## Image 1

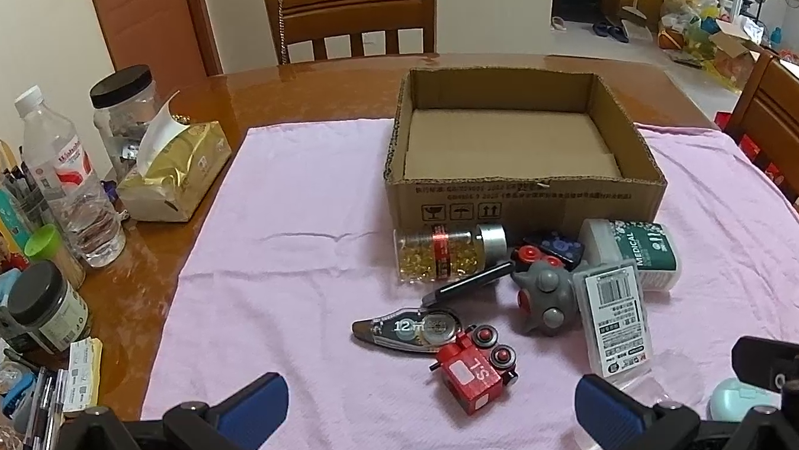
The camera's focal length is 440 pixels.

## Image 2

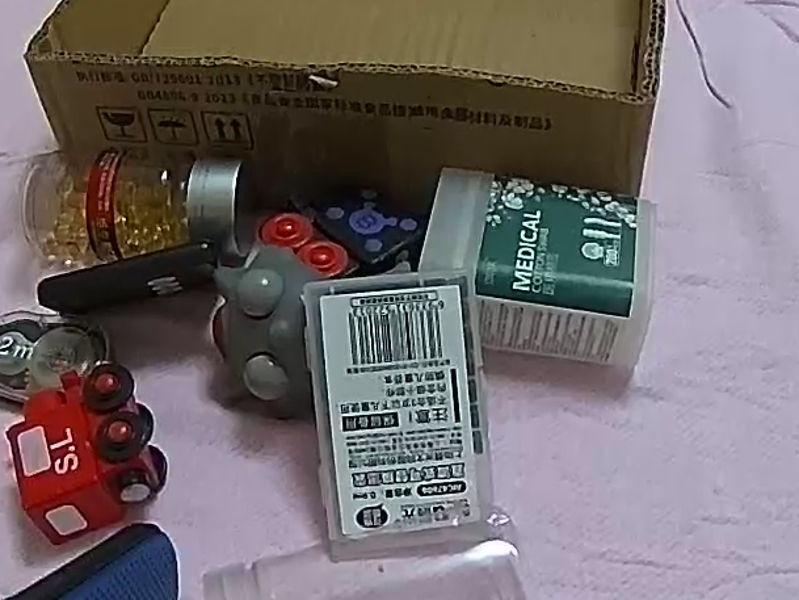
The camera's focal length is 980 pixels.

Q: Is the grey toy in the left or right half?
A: Left.
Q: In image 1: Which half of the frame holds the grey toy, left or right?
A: Right.
